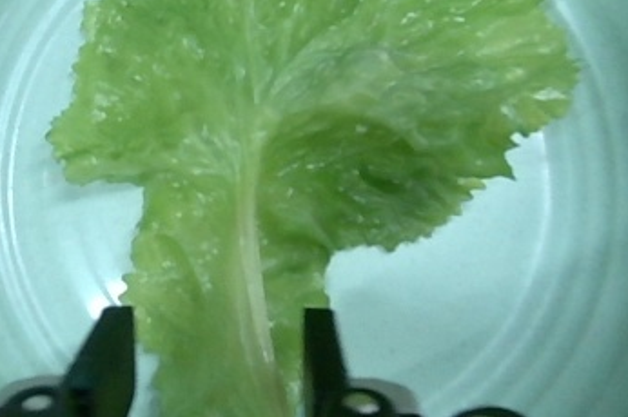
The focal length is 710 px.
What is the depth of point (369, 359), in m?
0.177
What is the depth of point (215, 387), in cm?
16.0
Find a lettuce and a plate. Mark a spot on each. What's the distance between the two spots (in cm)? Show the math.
Lettuce: pixel (309, 80), depth ~ 17.4 cm
Plate: pixel (550, 307), depth ~ 17.6 cm
Offset in the image plane ~ 8.4 cm
Depth offset = 17.6 - 17.4 = 0.2 cm
Total distance = sqrt(offset in the image plane**2 + depth offset**2) = sqrt(8.4**2 + 0.2**2) = 8.4 cm
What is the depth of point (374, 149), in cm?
17.3
